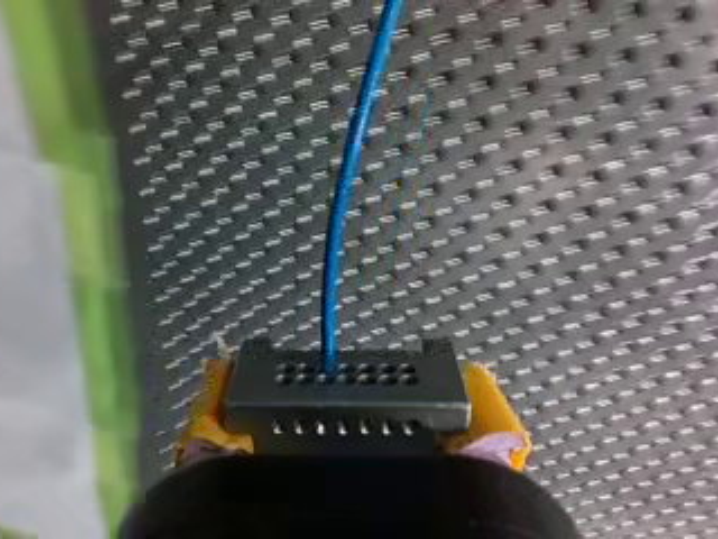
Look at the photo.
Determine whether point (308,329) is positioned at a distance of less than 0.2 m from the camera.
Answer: no
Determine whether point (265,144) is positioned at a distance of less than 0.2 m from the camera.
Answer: no
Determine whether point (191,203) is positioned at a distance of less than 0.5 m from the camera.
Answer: yes
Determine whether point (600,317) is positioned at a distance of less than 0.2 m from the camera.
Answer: no
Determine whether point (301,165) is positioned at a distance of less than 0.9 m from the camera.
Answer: yes
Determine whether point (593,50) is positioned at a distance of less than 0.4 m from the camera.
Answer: yes
